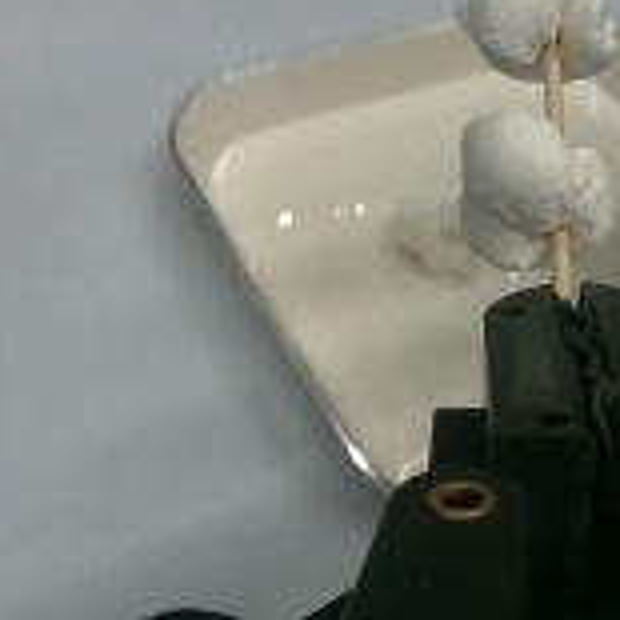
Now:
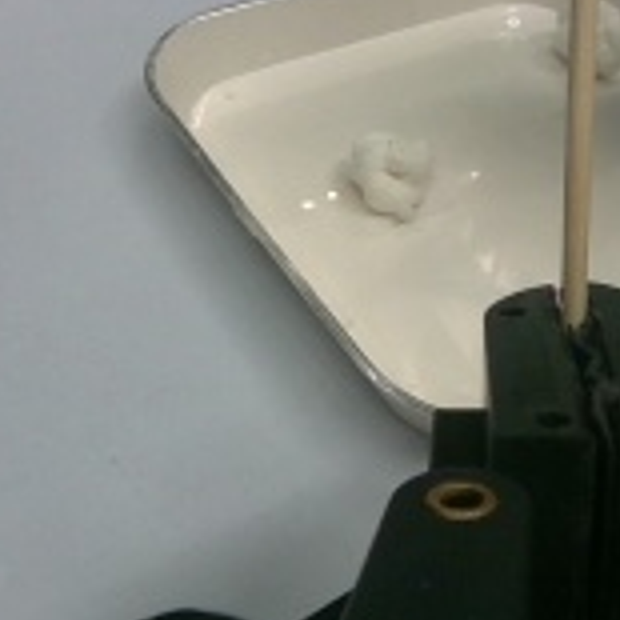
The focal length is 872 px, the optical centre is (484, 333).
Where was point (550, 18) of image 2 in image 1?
[585, 85]
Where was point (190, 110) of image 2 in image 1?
[209, 167]
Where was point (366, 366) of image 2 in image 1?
[352, 446]
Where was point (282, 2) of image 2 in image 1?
[307, 63]
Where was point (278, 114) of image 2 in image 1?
[295, 173]
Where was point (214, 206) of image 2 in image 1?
[225, 266]
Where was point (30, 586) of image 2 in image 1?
out of view
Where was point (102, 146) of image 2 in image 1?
[122, 199]
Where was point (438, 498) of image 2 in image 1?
on the gripper
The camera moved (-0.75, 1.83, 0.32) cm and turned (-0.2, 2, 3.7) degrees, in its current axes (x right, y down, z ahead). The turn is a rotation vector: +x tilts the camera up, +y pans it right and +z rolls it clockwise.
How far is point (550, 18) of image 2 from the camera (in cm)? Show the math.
Same point in image 1: (585, 85)
Lens distortion: small
With the camera's turn undone = (585, 85) rotated by (0.2, -2, -3.7) degrees = (538, 77)
Disparity in y = 77 - 18 = 59 px
Pixels from centre = 77 - 333 = -256 px
Depth = (focal length · move down - pixels from centre · move ahead) / disparity = (872 · 1.83 - (-256) · 0.32) / 59 = (1595.76 - (-81.92)) / 59 = 1677.68 / 59 = 28.4 cm
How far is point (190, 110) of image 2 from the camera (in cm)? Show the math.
Same point in image 1: (209, 167)
Lens distortion: small
With the camera's turn undone = (209, 167) rotated by (0.2, -2, -3.7) degrees = (165, 181)
Disparity in y = 181 - 110 = 71 px
Pixels from centre = 181 - 333 = -152 px
Depth = (focal length · move down - pixels from centre · move ahead) / disparity = (872 · 1.83 - (-152) · 0.32) / 71 = (1595.76 - (-48.64)) / 71 = 1644.4 / 71 = 23.2 cm
